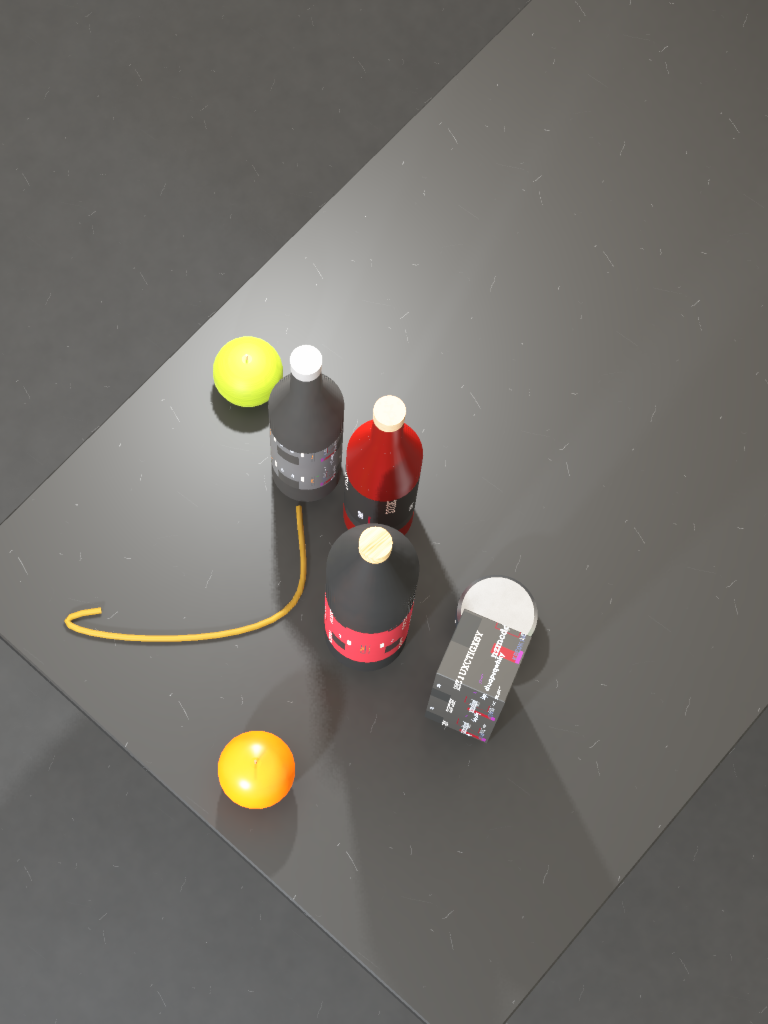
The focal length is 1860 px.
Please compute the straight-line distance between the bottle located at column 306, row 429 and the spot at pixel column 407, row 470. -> 0.11 metres
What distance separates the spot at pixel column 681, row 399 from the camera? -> 2.07 metres
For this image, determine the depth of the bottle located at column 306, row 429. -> 1.83 metres
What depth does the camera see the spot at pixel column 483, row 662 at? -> 1.77 metres
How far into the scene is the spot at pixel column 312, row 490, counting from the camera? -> 1.99 metres
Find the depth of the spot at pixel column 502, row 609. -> 1.95 metres
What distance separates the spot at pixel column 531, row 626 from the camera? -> 1.95 metres
